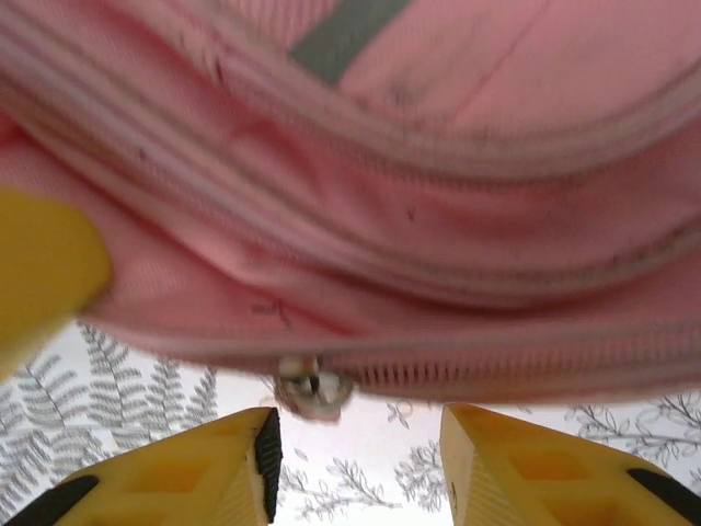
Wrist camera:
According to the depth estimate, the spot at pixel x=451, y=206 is 10.2 cm from the camera.
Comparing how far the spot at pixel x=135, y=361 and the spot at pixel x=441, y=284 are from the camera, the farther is the spot at pixel x=135, y=361.
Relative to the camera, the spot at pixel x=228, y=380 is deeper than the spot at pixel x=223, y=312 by 6.9 cm.
